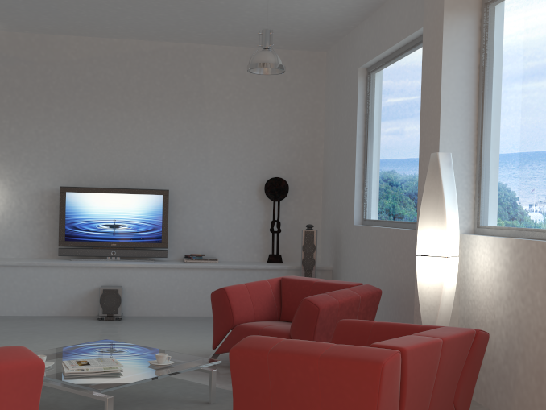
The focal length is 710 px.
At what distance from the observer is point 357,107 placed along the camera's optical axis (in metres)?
8.27

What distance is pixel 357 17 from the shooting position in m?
7.98

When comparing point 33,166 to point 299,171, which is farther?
point 299,171

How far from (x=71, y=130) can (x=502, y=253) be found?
6.08 meters

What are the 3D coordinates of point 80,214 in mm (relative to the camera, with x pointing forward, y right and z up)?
(8913, -2411, -122)

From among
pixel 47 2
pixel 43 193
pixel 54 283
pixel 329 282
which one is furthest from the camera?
pixel 43 193

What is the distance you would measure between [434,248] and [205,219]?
4891mm

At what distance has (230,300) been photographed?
19.6 ft

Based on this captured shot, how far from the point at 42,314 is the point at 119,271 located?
104 cm

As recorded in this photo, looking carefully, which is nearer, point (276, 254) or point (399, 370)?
point (399, 370)

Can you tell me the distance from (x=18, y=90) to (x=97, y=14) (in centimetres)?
169

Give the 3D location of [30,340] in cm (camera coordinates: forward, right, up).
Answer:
(693, -239, -133)

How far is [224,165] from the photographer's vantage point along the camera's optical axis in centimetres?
949

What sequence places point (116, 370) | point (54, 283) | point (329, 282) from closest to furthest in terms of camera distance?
point (116, 370) → point (329, 282) → point (54, 283)

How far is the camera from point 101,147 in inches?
362

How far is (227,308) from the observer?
234 inches

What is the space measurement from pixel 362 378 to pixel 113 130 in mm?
6780

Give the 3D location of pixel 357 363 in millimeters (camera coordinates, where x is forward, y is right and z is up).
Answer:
(3161, 373, -704)

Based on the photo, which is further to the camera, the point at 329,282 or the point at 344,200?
the point at 344,200

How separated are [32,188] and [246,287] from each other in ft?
13.6

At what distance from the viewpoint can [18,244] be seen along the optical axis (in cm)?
901

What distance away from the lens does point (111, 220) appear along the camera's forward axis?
354 inches

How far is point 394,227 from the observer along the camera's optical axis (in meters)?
7.24
